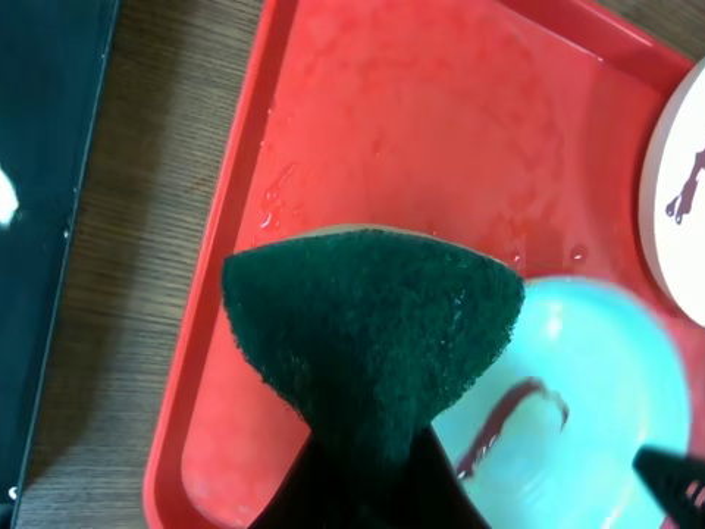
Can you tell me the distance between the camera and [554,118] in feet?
0.81

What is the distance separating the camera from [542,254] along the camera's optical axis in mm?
253

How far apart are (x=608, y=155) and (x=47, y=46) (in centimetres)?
26.8

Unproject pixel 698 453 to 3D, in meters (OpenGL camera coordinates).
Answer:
(0.238, -0.130, -0.313)

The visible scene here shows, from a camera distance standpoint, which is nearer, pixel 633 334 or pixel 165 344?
pixel 165 344

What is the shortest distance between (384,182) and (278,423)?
12.0cm

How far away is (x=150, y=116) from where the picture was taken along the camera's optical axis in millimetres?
189

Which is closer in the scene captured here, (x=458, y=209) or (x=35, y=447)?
(x=35, y=447)

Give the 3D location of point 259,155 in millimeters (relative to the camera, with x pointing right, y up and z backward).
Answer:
(-39, 46, -202)

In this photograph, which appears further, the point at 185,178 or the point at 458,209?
the point at 458,209

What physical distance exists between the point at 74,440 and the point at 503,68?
0.830 feet

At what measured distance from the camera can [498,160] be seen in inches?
9.37

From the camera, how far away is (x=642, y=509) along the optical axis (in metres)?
0.24

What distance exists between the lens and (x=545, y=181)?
249mm

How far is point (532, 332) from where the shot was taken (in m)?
0.23

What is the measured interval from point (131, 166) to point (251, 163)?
0.150 ft

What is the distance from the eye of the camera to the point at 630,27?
0.784 feet

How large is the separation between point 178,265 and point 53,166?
0.06m

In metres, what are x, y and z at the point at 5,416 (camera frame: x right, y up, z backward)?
(-0.130, -0.057, -0.183)

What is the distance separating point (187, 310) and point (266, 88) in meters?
0.10

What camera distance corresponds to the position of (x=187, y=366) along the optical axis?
19.1 cm
